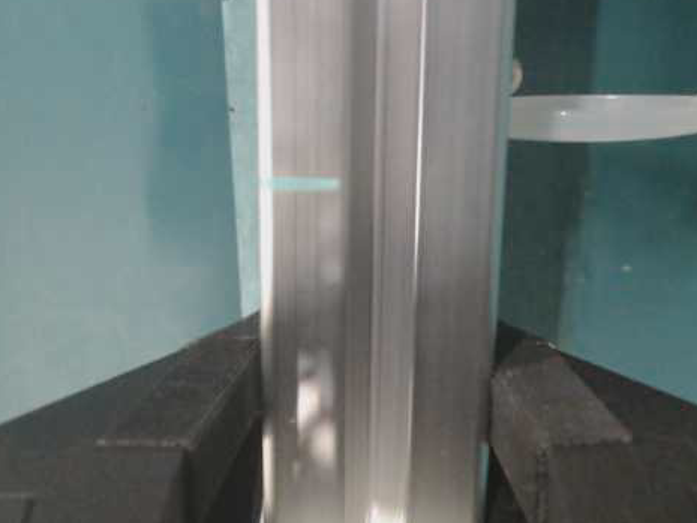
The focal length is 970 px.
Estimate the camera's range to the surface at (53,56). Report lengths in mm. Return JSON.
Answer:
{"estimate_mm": 174}
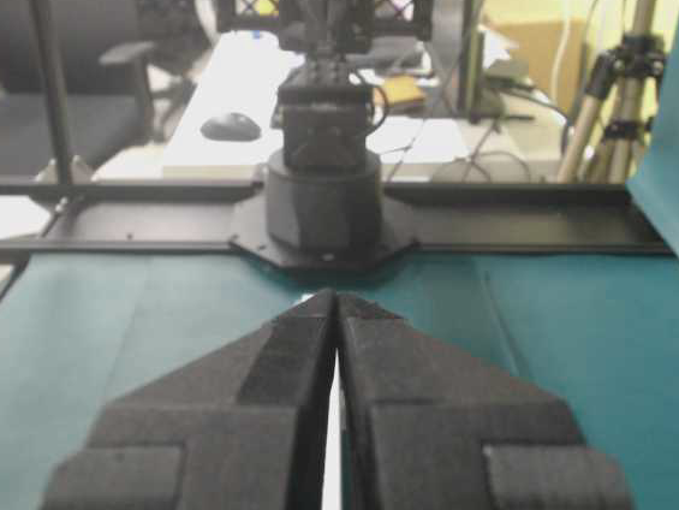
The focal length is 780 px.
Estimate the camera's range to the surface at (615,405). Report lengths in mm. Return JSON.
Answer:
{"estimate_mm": 527}
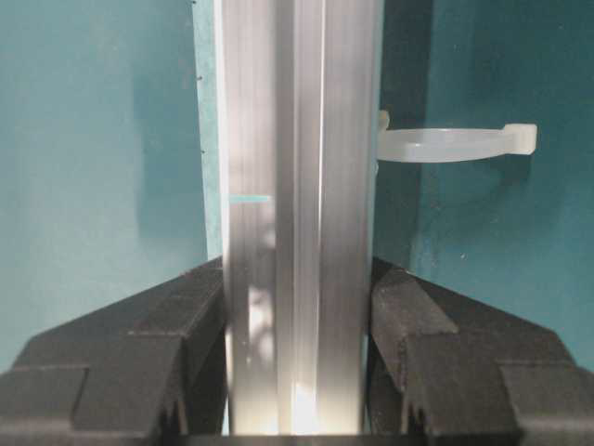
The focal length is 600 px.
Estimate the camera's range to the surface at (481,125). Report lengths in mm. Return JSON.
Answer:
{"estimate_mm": 165}
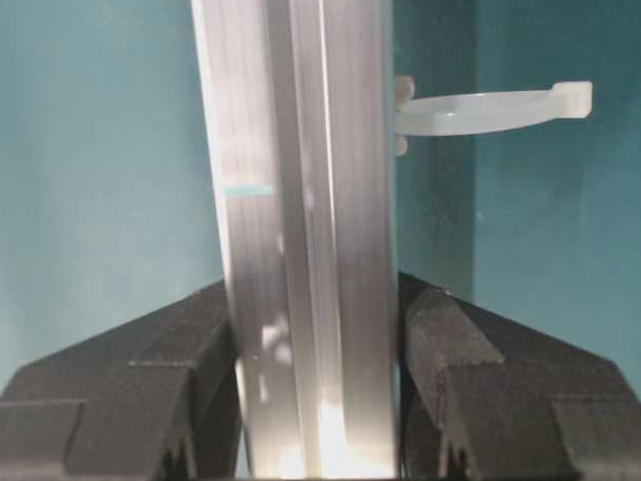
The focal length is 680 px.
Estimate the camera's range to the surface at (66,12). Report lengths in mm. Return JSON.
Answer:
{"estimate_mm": 174}
